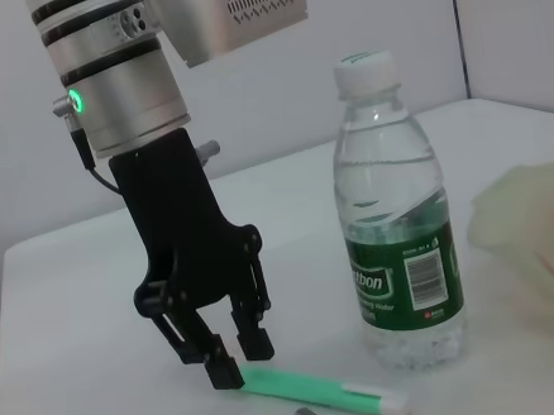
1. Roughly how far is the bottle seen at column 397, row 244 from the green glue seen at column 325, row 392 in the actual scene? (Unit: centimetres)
9.2 cm.
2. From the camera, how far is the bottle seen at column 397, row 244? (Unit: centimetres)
41.2 cm.
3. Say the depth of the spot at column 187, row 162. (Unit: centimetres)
39.9 cm.
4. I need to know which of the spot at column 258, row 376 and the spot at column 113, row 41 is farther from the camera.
The spot at column 258, row 376.
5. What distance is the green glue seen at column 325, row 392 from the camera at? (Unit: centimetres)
42.8 cm.
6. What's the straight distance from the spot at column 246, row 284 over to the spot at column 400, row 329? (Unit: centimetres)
8.9 cm.
